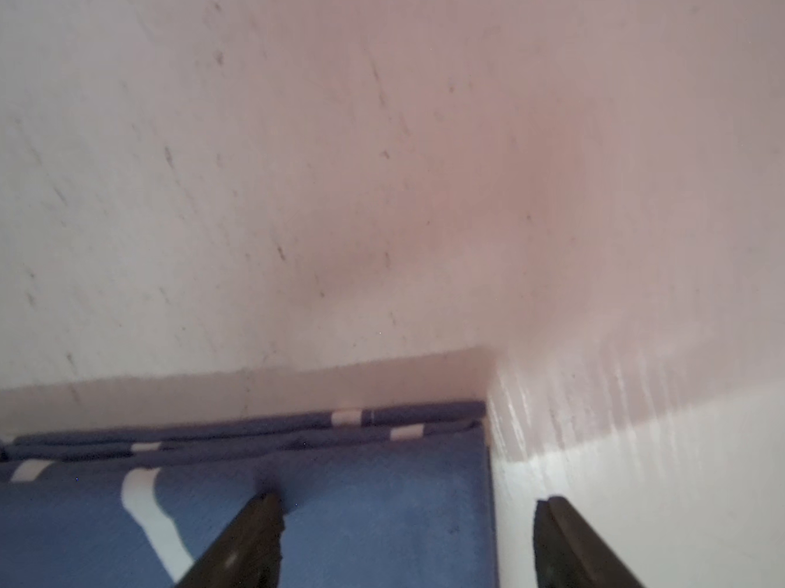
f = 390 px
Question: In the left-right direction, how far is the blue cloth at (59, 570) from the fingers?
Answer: Left by 10.0 cm.

